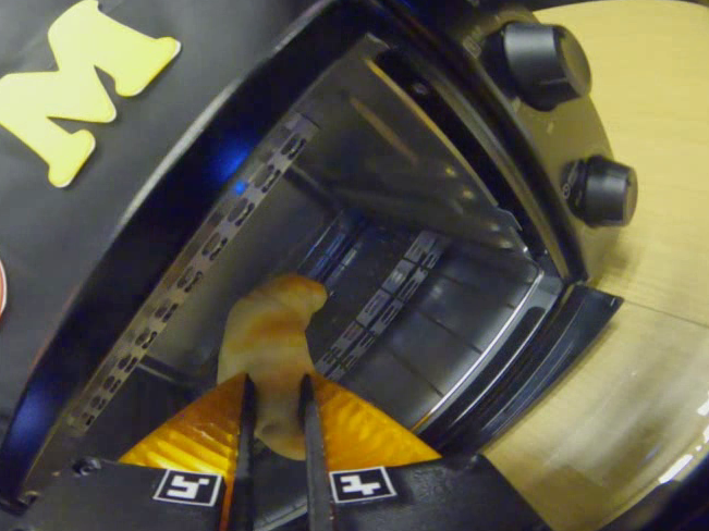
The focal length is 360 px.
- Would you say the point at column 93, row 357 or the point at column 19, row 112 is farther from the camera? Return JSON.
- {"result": "point at column 19, row 112"}
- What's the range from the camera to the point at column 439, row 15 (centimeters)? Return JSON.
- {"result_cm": 7.7}
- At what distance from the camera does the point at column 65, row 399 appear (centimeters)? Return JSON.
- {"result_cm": 7.2}
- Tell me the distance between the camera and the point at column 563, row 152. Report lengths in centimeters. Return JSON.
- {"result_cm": 11.8}
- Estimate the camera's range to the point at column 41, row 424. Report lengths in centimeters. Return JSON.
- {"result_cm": 6.9}
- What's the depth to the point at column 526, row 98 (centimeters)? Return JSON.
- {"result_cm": 10.0}
